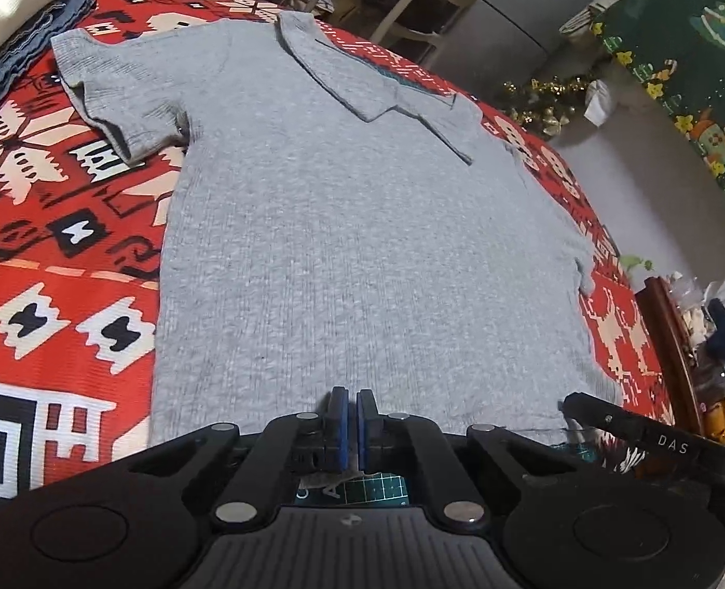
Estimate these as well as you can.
[request] please estimate depth for the spot at column 547, row 480
A rough figure will do.
[reply] Maybe 65 millimeters.
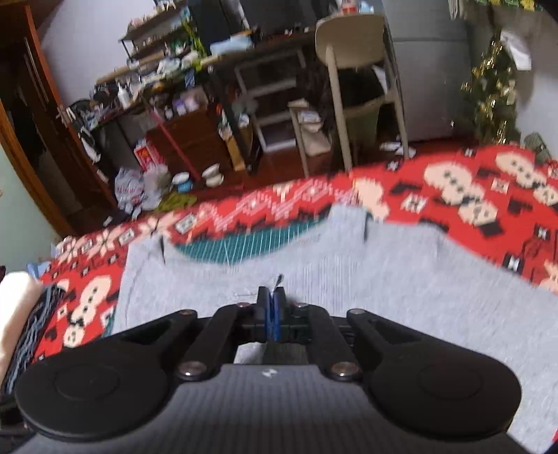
[request] please estimate depth for the spot at column 60, row 272
A rough figure will do.
[reply] Maybe 391 millimeters.
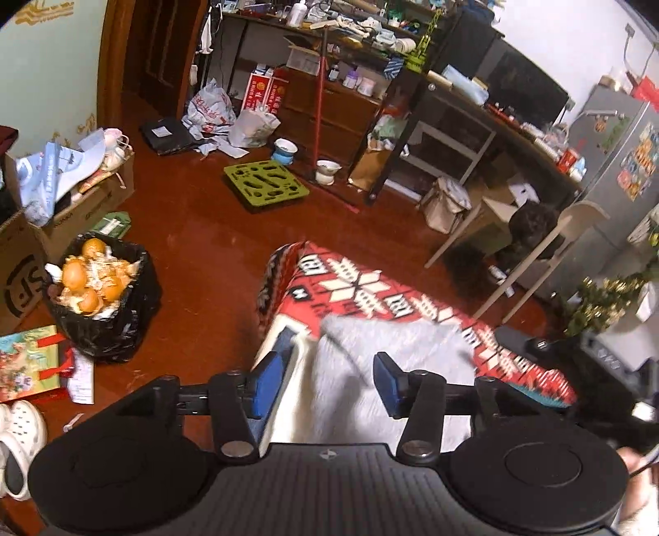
[request] please estimate depth for the spot at column 184, row 446
A rough figure will do.
[reply] Maybe 56 millimeters.
